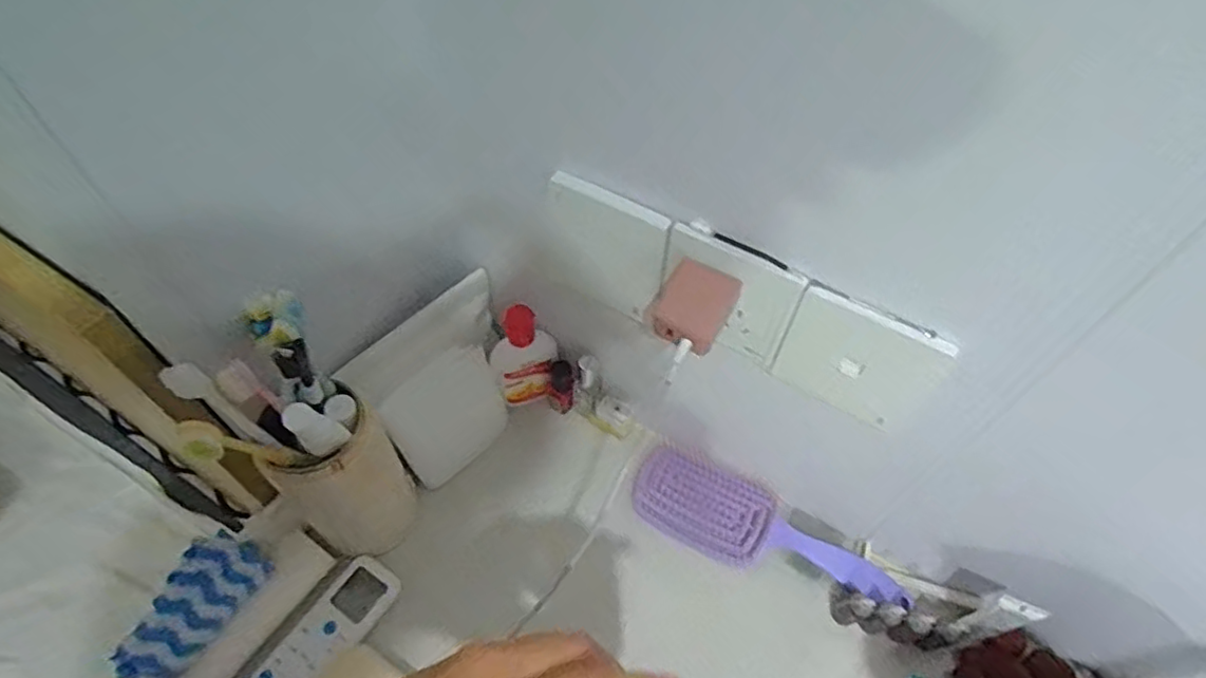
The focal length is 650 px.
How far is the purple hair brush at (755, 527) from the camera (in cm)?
52.8
